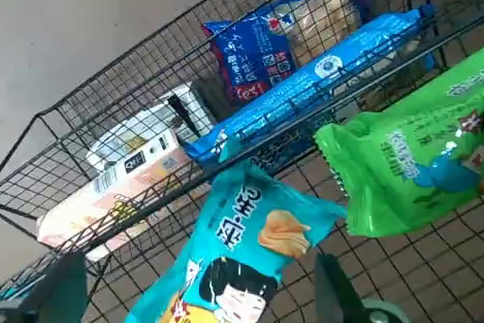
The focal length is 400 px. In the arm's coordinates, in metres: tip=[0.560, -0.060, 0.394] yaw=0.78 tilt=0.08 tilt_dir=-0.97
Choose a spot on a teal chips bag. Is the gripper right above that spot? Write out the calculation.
Teal chips bag: at (224, 266)
Where the gripper would land: (203, 258)
Error right in the picture: about 0.008 m
Error up in the picture: about -0.001 m
Picture right, in the arm's axes = (cos(yaw), sin(yaw)) = (cos(0.78), sin(0.78)) = (0.711, 0.703)
Picture up, in the arm's axes = (-sin(yaw), cos(yaw)) = (-0.703, 0.711)
Move = error right * picture right + error up * picture up = 0.008 * (0.711, 0.703) + (-0.001) * (-0.703, 0.711) = (0.006, 0.005) m
Goal = tip + move = (0.560, -0.060) + (0.006, 0.005) = (0.566, -0.055) m
Length of the move = sqrt(0.006^2 + 0.005^2) = 0.008 m
Lined up (within 0.02 m)? 0.008 < 0.02, so yes
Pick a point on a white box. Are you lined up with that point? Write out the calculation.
White box: at (135, 154)
Where the gripper would land: (203, 258)
Error right in the picture: about -0.074 m
Error up in the picture: about -0.015 m, after correcting for the viewing angle (in raw pixels, the point is above the landing spot)
Picture right, in the arm's axes = (cos(yaw), sin(yaw)) = (cos(0.78), sin(0.78)) = (0.711, 0.703)
Picture up, in the arm's axes = (-sin(yaw), cos(yaw)) = (-0.703, 0.711)
Move = error right * picture right + error up * picture up = -0.074 * (0.711, 0.703) + (-0.015) * (-0.703, 0.711) = (-0.042, -0.063) m
Goal = tip + move = (0.560, -0.060) + (-0.042, -0.063) = (0.518, -0.123) m
Length of the move = sqrt((-0.042)^2 + (-0.063)^2) = 0.076 m
Lined up (within 0.02 m)? 0.076 >= 0.02, so no
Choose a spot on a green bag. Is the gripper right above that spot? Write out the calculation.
Green bag: at (450, 138)
Where the gripper would land: (203, 258)
Error right in the picture: about 0.089 m
Error up in the picture: about 0.049 m
Picture right, in the arm's axes = (cos(yaw), sin(yaw)) = (cos(0.78), sin(0.78)) = (0.711, 0.703)
Picture up, in the arm's axes = (-sin(yaw), cos(yaw)) = (-0.703, 0.711)
Move = error right * picture right + error up * picture up = 0.089 * (0.711, 0.703) + 0.049 * (-0.703, 0.711) = (0.029, 0.097) m
Goal = tip + move = (0.560, -0.060) + (0.029, 0.097) = (0.589, 0.037) m
Length of the move = sqrt(0.029^2 + 0.097^2) = 0.101 m
Lined up (within 0.02 m)? 0.101 >= 0.02, so no
